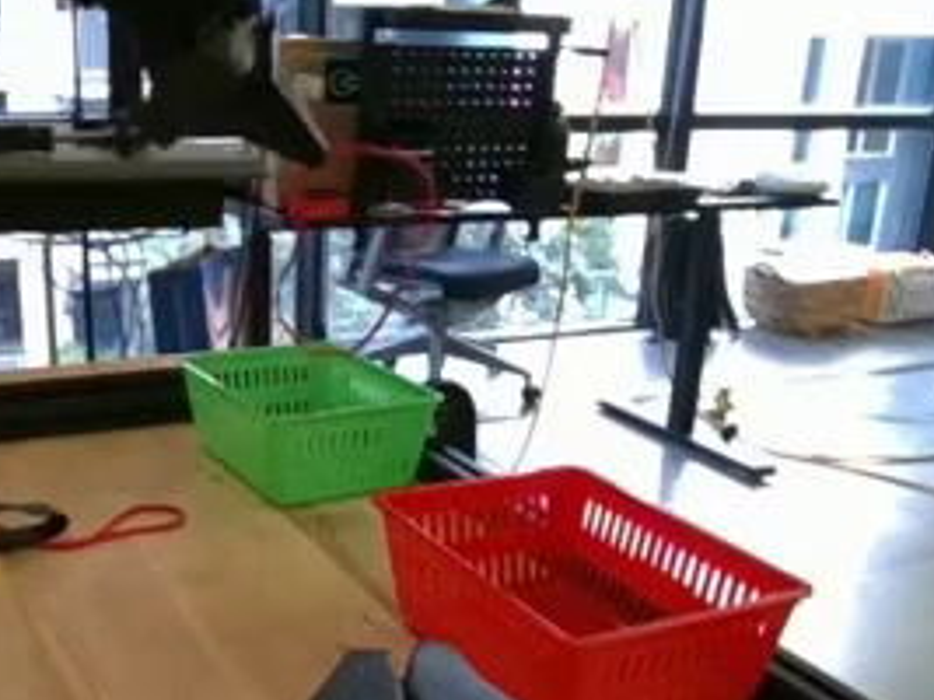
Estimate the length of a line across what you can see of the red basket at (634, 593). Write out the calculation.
Real size: about 16.6 cm
Edge pixels: (378, 501), (751, 694)
Size in pixels = sqrt((751 - 378)^2 + (694 - 501)^2) = 420 px
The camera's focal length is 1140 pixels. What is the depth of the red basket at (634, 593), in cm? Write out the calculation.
Distance = focal length * real size / size in pixels = 1140 * 16.6 / 420 = 45.1 cm
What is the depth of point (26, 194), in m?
1.051
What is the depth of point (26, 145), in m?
1.108
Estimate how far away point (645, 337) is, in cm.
412.7
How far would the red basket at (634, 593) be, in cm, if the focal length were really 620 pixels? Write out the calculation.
Distance = focal length * real size / size in pixels = 620 * 16.6 / 420 = 24.5 cm
